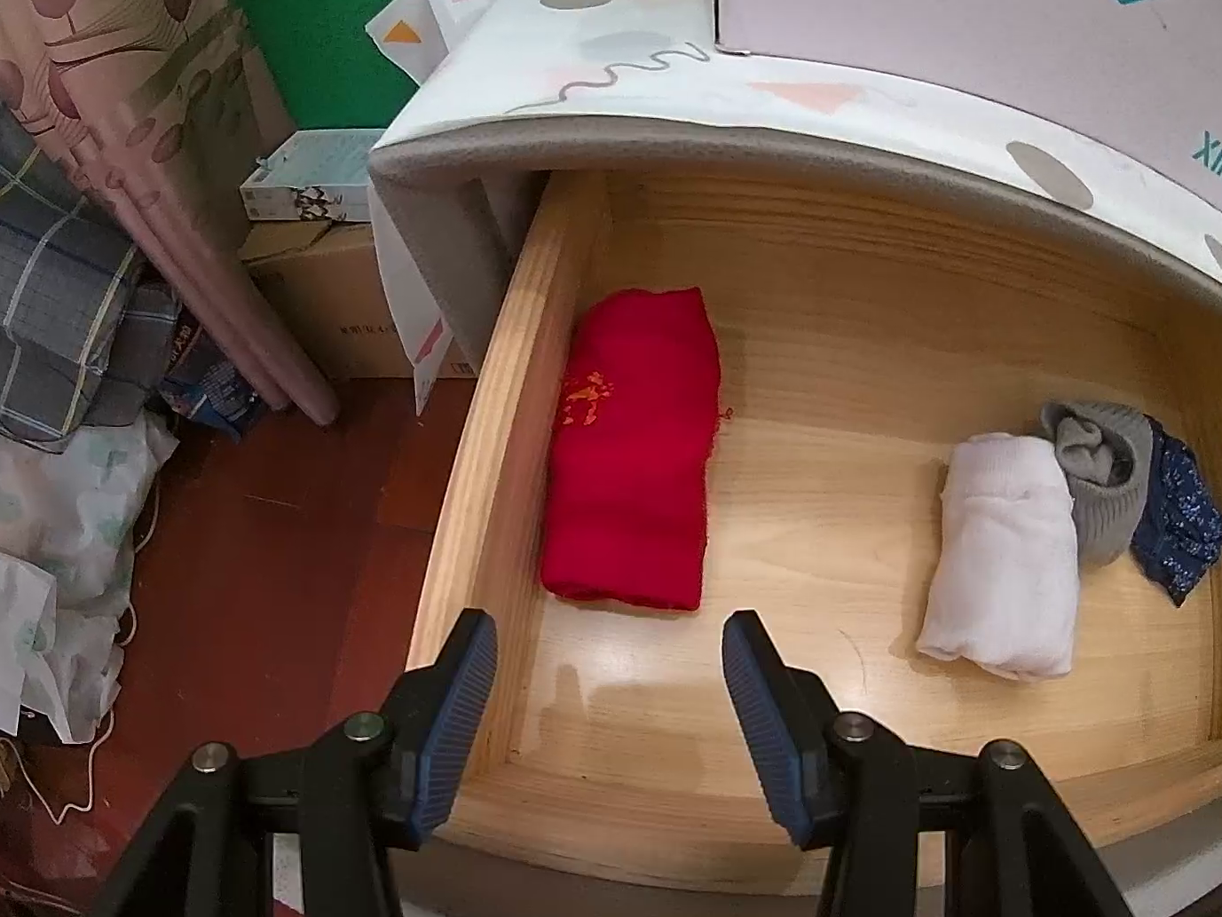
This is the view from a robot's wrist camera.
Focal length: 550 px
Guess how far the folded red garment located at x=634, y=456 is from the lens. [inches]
About 7.6 in
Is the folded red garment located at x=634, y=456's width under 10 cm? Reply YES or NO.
YES
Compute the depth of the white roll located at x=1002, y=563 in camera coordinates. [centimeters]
About 16.0 cm
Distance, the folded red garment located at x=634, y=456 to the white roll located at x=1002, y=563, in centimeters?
About 14.5 cm
